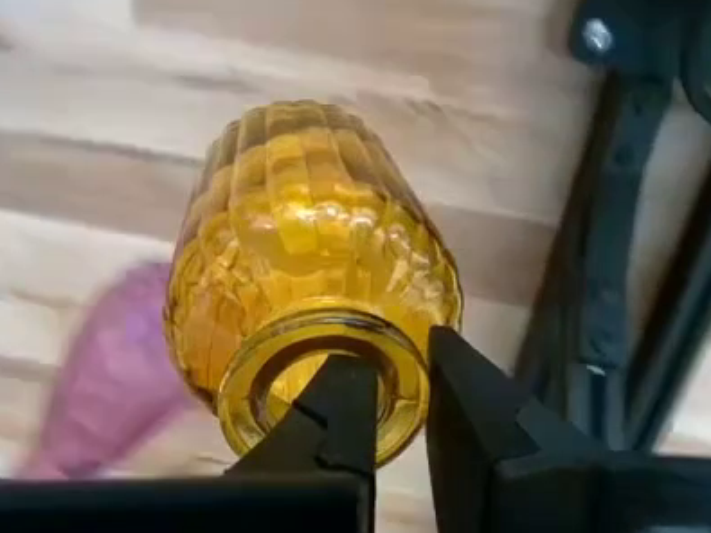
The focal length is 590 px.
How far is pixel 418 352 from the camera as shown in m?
0.097

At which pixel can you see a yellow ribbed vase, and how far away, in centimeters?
[299,274], 10.3 centimeters

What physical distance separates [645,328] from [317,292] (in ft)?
0.762

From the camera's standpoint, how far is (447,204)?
272mm

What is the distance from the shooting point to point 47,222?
29.1 centimetres

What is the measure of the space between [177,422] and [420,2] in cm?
25.6

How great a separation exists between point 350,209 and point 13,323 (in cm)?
28.8

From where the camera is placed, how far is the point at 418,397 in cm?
9.8

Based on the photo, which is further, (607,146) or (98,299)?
(98,299)

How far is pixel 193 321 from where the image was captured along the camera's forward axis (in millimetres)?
109

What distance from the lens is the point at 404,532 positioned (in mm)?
358

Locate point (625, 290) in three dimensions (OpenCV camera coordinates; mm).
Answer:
(105, 9, 231)

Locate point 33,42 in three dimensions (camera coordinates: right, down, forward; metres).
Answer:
(-0.145, -0.101, 0.256)

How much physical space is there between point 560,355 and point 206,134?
0.182 meters

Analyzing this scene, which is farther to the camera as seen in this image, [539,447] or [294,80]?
[294,80]

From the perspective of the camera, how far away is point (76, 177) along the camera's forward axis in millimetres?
280

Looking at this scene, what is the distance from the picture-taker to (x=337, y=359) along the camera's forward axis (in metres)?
0.091

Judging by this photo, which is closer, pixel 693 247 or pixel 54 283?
pixel 693 247
